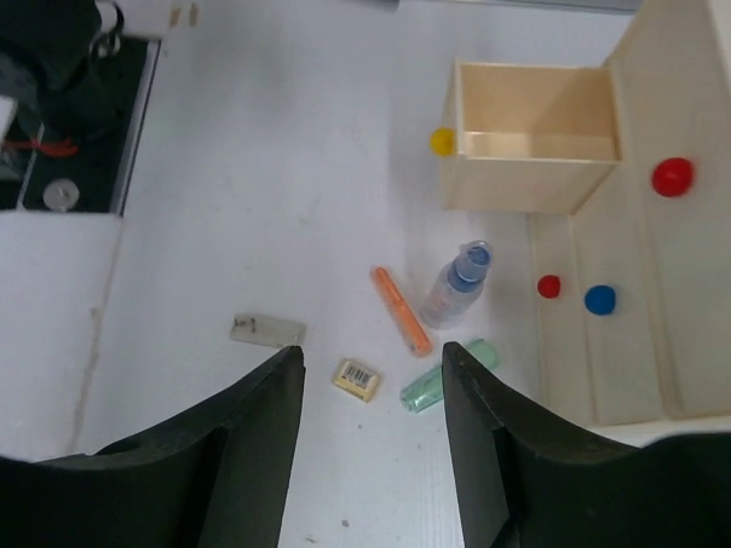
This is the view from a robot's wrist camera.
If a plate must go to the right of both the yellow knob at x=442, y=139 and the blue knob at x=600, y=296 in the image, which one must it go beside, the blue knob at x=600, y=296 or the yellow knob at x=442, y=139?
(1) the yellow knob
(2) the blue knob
2
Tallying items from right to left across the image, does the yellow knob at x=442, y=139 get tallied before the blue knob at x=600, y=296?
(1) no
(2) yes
1
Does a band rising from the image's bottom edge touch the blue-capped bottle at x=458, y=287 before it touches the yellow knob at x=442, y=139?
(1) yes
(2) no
1
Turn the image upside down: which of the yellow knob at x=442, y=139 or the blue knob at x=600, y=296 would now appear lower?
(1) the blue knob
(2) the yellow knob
2
